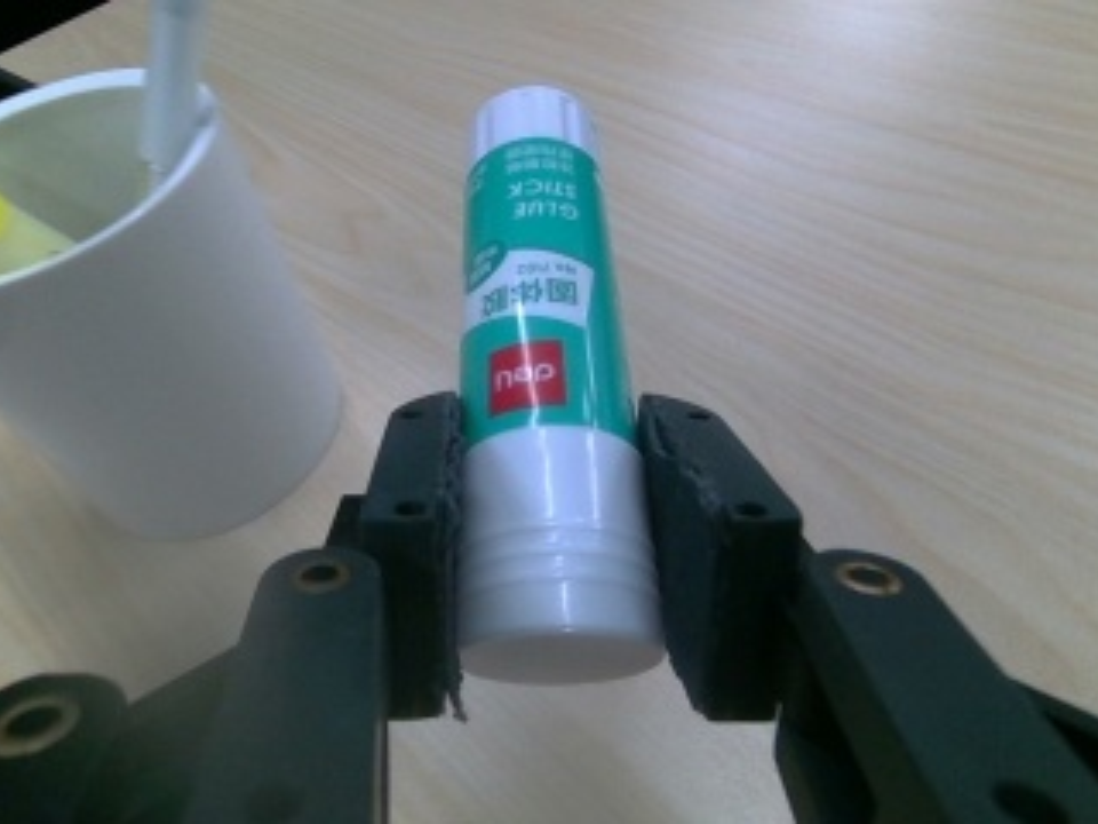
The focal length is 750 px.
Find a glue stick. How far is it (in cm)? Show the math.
Position in the image: (540, 351)
Endpoints: (462, 390), (627, 379)
Size in pixels = √((627 - 462)² + (390 - 379)²) = 165 px
Actual size ≈ 2.3 cm
Depth = focal length × actual size / size in pixels = 750 × 2.3 / 165 = 10.5 cm
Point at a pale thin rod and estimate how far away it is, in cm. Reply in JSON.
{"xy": [169, 80], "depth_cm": 15.5}
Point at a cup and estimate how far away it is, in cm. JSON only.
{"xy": [132, 362], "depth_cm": 15.8}
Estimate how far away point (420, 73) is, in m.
0.363
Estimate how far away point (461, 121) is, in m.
0.328
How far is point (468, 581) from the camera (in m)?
0.086
